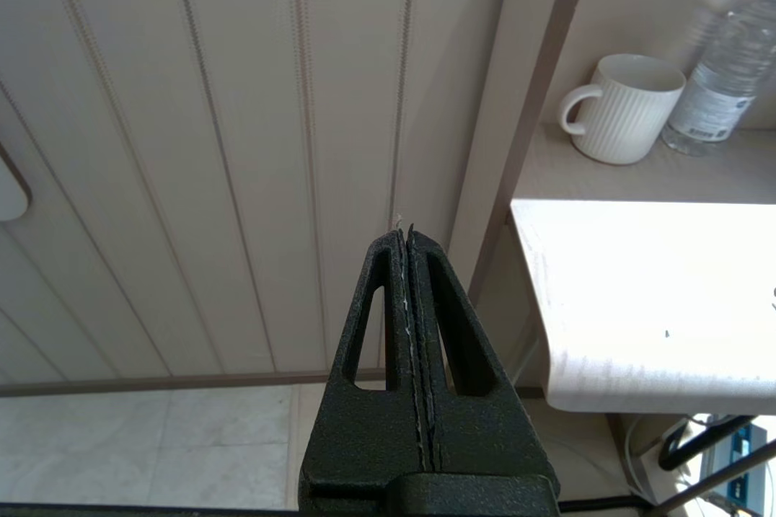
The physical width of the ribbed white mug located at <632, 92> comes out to 10 centimetres.
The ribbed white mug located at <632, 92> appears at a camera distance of 50 centimetres.
